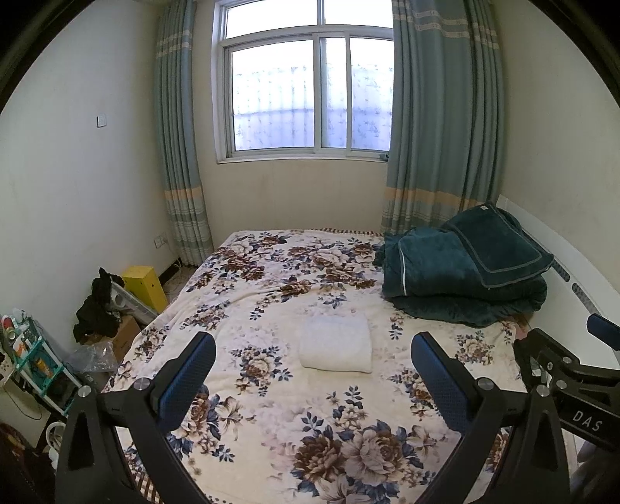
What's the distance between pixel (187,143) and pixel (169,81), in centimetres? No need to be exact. Approx. 60 cm
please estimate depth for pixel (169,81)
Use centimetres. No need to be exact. Approx. 121 cm
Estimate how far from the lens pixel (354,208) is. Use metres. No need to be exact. Approx. 1.72 m
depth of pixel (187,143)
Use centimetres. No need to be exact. Approx. 154 cm
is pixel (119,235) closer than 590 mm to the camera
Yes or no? No
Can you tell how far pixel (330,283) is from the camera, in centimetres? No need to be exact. Approx. 115 cm
